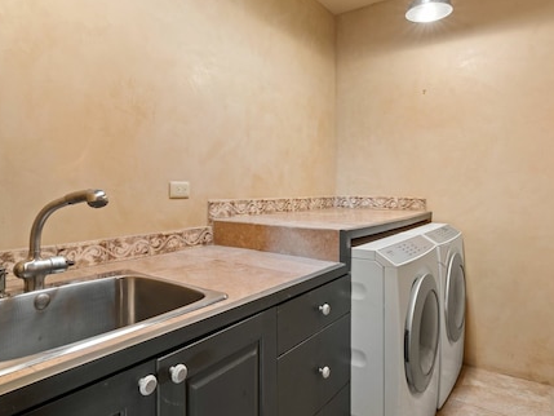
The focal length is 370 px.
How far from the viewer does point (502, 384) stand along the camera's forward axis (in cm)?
241

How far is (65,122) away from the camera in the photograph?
1.37m

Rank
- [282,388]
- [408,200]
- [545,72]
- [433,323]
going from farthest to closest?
[408,200] → [545,72] → [433,323] → [282,388]

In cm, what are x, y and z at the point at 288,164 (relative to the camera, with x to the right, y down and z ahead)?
(8, -31, 259)

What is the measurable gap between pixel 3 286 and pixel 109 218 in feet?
1.58

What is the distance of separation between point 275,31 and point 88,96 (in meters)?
1.45

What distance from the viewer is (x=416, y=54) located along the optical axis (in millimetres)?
2721

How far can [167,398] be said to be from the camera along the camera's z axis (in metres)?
0.87

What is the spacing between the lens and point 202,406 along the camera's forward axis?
0.95m

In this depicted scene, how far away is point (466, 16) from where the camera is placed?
251 centimetres

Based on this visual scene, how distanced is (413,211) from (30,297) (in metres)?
2.37

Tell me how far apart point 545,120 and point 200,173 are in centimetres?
212

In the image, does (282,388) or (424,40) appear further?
(424,40)

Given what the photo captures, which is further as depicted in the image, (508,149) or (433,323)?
(508,149)

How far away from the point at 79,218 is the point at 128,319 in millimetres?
434

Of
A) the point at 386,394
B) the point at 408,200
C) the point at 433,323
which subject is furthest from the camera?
the point at 408,200

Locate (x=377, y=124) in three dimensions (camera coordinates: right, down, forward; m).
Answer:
(0.79, -0.66, 2.92)

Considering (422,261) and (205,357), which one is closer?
(205,357)

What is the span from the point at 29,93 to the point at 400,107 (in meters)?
2.40

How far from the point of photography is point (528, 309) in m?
2.43

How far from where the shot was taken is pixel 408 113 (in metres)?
2.78

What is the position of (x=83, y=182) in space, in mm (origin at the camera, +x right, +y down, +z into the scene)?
(-748, -100, 1421)

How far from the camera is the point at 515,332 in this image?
2477 millimetres
